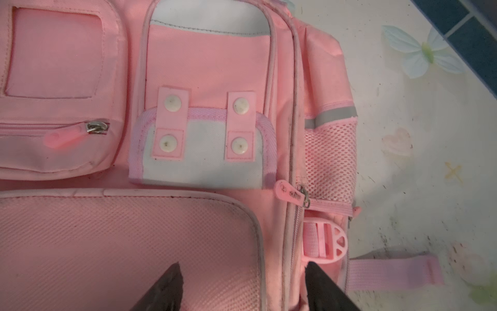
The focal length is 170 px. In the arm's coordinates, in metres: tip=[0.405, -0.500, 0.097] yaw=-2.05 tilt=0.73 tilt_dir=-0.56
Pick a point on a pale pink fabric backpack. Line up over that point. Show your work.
Pale pink fabric backpack: pixel (202, 173)
Where the gripper would land: (240, 255)
Offset right in the image ≈ -0.028 m
Offset up in the image ≈ 0.052 m
Image right, in the arm's axes = (cos(yaw), sin(yaw)) = (cos(-2.05), sin(-2.05)) = (-0.461, -0.887)
Image up, in the arm's axes = (-sin(yaw), cos(yaw)) = (0.887, -0.461)
Move = offset right × image right + offset up × image up = -0.028 × (-0.461, -0.887) + 0.052 × (0.887, -0.461) = (0.059, 0.001) m
Goal = tip + move = (0.405, -0.500) + (0.059, 0.001) = (0.464, -0.499) m
Distance to move = √(0.059² + 0.001²) = 0.059 m
Lined up before the move (within 0.02 m)? 0.059 ≥ 0.02, so no
